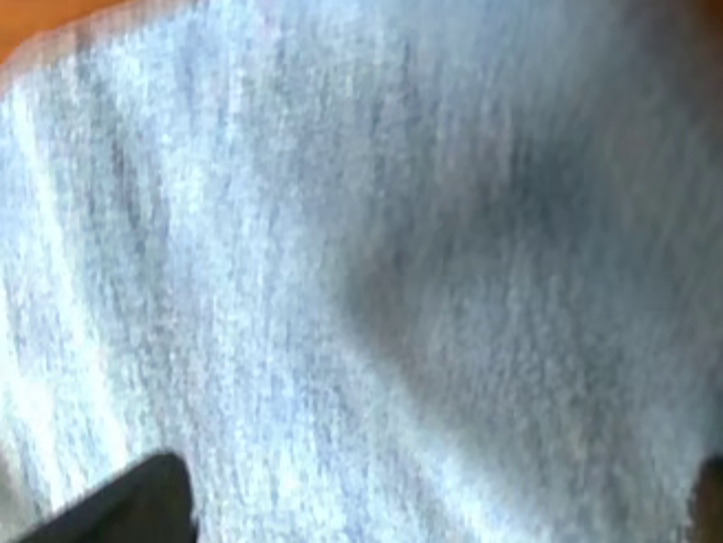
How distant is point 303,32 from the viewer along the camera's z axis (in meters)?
0.119

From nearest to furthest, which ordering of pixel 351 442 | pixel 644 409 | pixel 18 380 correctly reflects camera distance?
1. pixel 644 409
2. pixel 351 442
3. pixel 18 380

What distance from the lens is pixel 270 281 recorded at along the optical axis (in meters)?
0.132

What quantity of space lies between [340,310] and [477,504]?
4.0cm

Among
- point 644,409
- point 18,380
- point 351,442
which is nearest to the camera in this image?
point 644,409

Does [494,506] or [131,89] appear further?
[131,89]

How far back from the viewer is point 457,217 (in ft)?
0.364

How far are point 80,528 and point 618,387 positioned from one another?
7.1cm

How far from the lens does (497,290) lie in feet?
0.359

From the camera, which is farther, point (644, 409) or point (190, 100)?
point (190, 100)

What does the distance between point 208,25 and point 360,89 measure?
34mm

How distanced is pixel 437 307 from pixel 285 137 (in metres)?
0.040

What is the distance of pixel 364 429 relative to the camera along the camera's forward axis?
4.97 inches

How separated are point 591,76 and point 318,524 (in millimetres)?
93

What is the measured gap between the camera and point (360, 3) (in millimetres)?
113

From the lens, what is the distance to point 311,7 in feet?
0.385

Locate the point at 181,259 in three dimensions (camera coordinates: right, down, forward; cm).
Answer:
(-3.4, -0.2, 14.3)

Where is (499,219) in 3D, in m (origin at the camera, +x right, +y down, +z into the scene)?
(0.021, -0.008, 0.107)

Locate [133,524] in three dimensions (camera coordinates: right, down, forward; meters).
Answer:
(-0.024, 0.027, 0.079)

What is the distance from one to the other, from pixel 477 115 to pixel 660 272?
35 mm

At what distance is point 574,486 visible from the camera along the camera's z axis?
0.354 ft

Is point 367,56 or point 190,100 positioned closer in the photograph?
point 367,56

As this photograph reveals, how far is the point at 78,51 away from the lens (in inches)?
5.87
